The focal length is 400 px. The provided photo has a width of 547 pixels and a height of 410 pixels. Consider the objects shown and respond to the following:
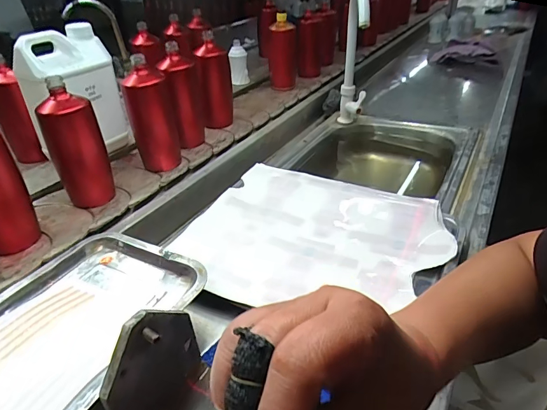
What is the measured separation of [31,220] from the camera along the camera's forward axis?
0.599 m

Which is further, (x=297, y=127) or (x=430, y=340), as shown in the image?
(x=297, y=127)

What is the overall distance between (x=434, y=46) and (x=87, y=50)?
1.554 metres

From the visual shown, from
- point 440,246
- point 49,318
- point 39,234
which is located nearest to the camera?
point 49,318

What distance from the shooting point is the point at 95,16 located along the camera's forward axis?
141.5cm

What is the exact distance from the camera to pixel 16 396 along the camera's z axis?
365 mm

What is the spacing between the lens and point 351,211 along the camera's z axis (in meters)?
0.628

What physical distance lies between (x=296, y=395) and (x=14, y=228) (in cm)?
58.5

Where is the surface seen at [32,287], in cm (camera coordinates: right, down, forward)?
(-29.1, 9.9, 48.3)

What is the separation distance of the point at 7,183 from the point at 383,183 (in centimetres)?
78.7

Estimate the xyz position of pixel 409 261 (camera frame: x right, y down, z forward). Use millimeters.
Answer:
(181, 76, 532)

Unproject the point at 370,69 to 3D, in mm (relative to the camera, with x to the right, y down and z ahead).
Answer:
(343, -477, 1412)

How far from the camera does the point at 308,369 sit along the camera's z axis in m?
0.145

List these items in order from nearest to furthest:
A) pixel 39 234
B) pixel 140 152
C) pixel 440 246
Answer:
pixel 440 246 < pixel 39 234 < pixel 140 152

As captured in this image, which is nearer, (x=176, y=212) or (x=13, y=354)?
(x=13, y=354)

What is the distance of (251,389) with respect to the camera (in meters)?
0.155

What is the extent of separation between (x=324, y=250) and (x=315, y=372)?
1.375ft

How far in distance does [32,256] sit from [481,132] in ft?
2.981

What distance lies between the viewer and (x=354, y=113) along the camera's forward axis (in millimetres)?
1001

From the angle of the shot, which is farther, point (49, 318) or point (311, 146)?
point (311, 146)

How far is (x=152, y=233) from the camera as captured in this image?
0.669 m

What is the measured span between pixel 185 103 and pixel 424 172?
21.75 inches

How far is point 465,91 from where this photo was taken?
126.3 cm
